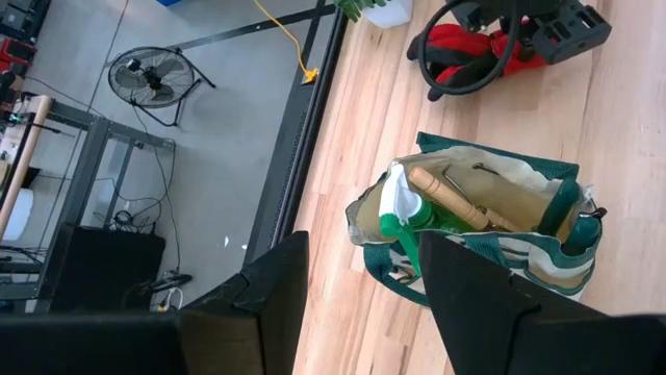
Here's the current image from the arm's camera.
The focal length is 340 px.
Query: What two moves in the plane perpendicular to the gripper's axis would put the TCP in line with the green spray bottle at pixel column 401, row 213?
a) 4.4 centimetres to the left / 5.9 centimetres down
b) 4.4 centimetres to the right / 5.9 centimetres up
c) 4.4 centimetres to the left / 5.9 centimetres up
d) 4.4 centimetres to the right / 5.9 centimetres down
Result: d) 4.4 centimetres to the right / 5.9 centimetres down
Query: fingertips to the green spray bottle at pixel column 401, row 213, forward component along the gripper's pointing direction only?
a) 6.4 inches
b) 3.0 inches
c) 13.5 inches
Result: a) 6.4 inches
